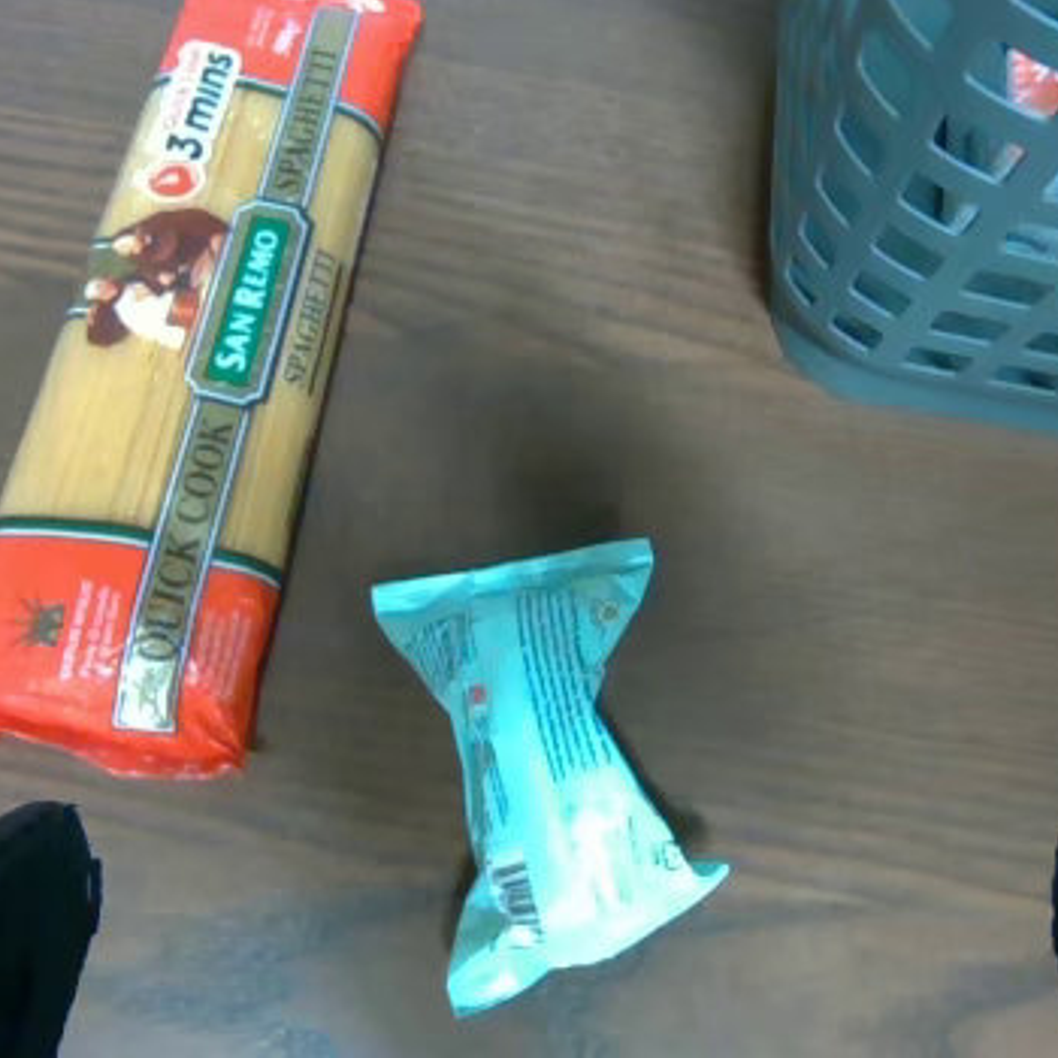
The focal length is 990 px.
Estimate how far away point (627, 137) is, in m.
0.413
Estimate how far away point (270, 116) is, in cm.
35.6
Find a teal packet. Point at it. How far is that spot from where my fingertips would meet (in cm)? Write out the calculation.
Where the fingertips would meet: at (564, 863), depth ≈ 9.5 cm
Teal packet: at (506, 630), depth ≈ 27.8 cm
Forward = object depth − fingertip depth = 27.8 − 9.5 = 18.3 cm
Right of the fingertips ≈ -1.8 cm
Down from the fingertips ≈ -0.1 cm
Distance = √(forward² + right² + down²) = √(18.3² + (-1.8)² + (-0.1)²) = 18.4 cm
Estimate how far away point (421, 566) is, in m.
0.326
